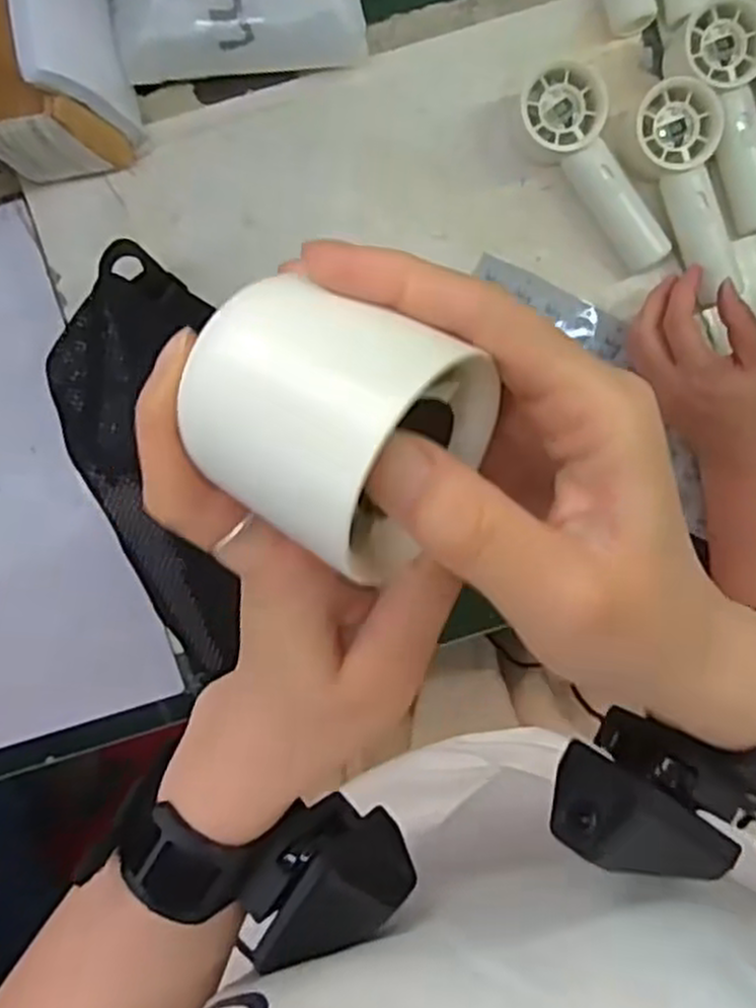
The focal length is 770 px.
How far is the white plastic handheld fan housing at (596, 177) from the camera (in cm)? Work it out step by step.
Edge pixels: (547, 66), (635, 275)
Actual span ≈ 15.8 cm
Apparent span = √((635 - 547)² + (275 - 66)²) = 227 px
Depth = focal length · actual span / apparent span = 770 · 15.8 / 227 = 53.6 cm
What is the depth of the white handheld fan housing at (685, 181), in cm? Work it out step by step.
Edge pixels: (659, 81), (712, 301)
Actual span ≈ 15.8 cm
Apparent span = √((712 - 659)² + (301 - 81)²) = 226 px
Depth = focal length · actual span / apparent span = 770 · 15.8 / 226 = 53.8 cm
